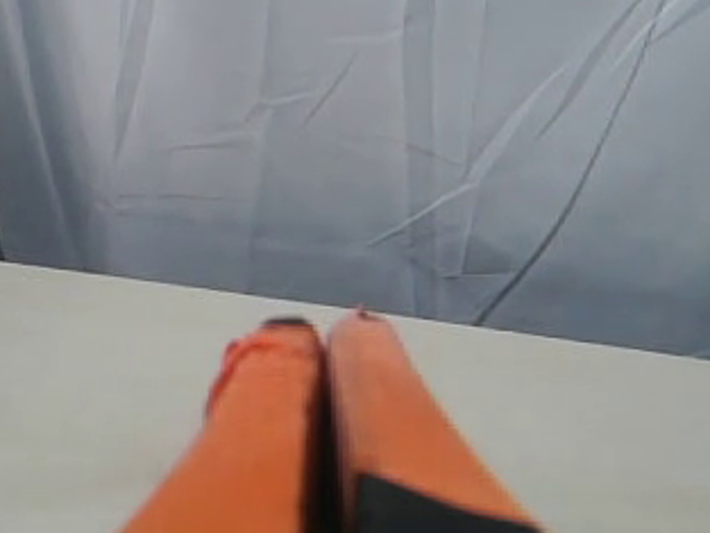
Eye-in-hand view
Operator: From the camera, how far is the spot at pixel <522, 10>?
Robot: 75.4 cm
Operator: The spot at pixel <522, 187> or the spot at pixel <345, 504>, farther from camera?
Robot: the spot at pixel <522, 187>
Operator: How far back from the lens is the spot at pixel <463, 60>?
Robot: 76.5 cm
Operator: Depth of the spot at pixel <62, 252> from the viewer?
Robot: 84.0 cm
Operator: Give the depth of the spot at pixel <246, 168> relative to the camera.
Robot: 78.3 cm
